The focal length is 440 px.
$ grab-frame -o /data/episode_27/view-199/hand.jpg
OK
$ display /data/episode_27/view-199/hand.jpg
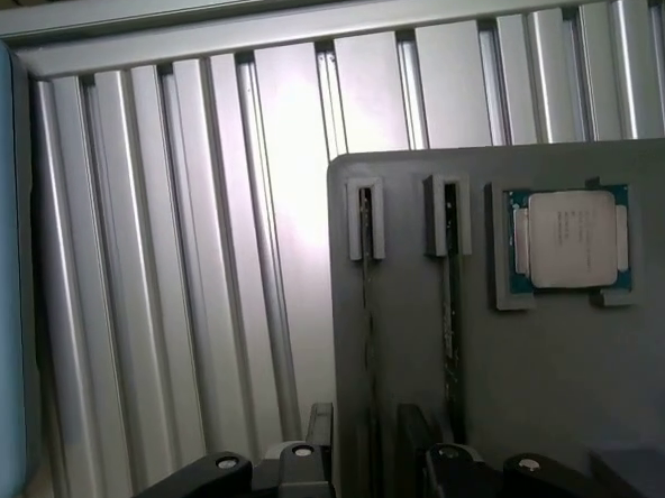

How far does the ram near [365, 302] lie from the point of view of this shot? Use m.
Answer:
~0.203 m
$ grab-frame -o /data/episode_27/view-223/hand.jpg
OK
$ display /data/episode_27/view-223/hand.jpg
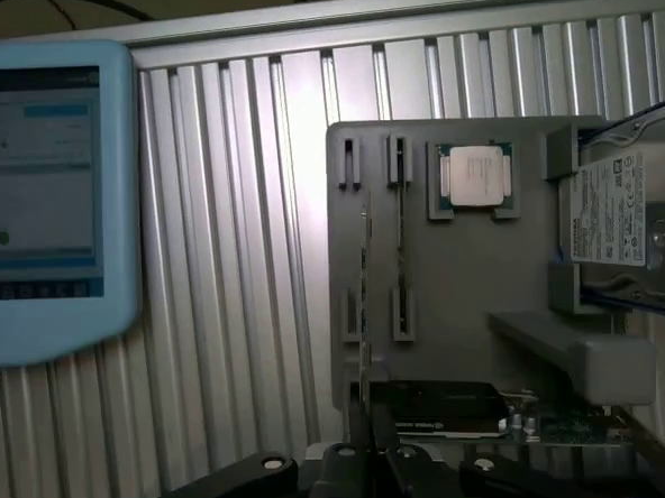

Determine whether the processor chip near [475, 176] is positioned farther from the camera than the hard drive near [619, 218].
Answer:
yes
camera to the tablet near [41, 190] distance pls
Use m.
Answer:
~0.311 m
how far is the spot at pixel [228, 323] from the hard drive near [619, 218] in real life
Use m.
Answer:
~0.268 m
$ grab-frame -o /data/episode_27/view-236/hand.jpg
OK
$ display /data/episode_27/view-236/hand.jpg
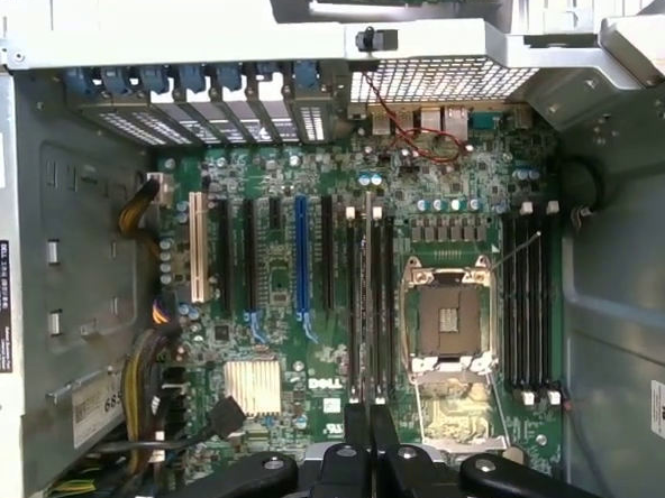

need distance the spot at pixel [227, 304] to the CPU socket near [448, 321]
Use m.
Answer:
~0.177 m
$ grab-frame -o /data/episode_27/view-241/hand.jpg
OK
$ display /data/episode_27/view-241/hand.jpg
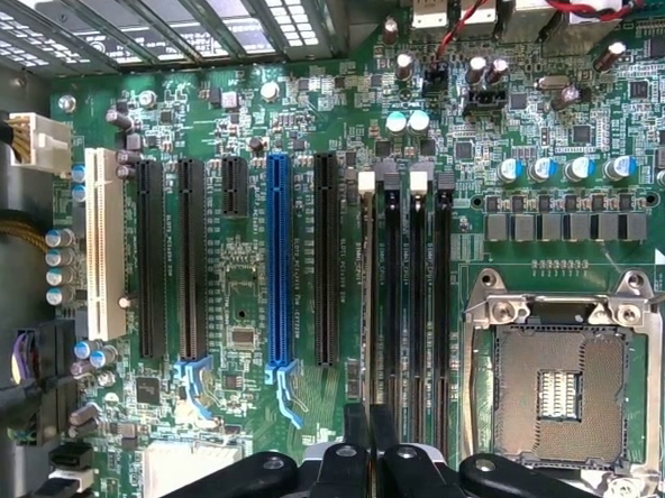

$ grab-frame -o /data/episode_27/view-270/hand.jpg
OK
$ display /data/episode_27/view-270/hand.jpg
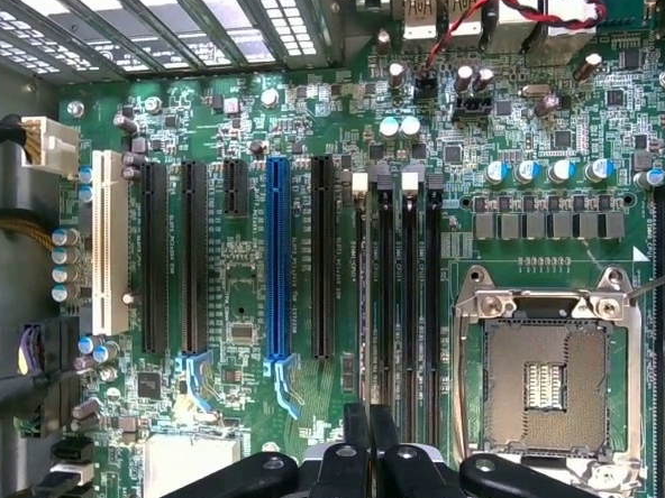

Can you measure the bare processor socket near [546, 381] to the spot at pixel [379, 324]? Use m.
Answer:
~0.076 m
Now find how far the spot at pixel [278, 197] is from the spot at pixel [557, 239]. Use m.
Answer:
~0.123 m
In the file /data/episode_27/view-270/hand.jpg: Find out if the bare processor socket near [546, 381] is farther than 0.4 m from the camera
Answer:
no
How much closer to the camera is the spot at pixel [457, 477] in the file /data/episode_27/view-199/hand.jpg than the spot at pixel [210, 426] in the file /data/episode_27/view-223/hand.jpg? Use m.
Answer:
0.246 m
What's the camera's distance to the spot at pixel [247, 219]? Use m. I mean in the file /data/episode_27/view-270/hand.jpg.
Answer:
~0.210 m
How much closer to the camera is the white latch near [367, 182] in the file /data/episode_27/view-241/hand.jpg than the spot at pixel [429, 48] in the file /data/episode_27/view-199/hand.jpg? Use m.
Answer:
0.036 m
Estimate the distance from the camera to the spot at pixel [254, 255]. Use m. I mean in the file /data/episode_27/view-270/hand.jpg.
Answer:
~0.209 m
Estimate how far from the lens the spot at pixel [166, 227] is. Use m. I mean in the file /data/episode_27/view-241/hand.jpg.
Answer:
~0.205 m
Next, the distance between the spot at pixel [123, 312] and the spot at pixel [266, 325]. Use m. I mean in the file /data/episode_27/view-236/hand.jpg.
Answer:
~0.108 m
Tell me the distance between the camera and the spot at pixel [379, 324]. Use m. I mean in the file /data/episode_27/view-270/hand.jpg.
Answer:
~0.198 m
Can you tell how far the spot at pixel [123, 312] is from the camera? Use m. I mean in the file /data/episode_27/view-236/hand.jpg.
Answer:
~0.311 m
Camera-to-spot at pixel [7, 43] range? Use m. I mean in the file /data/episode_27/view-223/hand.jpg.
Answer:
~0.311 m
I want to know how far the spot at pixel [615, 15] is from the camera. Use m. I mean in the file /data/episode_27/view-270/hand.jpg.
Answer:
~0.180 m
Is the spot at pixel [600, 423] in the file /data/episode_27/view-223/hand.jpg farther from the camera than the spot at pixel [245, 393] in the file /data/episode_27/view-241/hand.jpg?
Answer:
yes
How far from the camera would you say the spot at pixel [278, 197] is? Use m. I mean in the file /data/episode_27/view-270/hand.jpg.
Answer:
~0.199 m
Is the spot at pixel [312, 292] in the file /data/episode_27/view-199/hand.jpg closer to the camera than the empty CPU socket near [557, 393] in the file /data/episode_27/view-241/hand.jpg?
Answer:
no
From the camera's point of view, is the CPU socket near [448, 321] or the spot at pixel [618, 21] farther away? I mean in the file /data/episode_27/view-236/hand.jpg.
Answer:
the CPU socket near [448, 321]
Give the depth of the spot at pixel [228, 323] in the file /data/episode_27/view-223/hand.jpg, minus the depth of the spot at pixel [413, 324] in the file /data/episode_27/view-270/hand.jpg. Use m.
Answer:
0.143 m
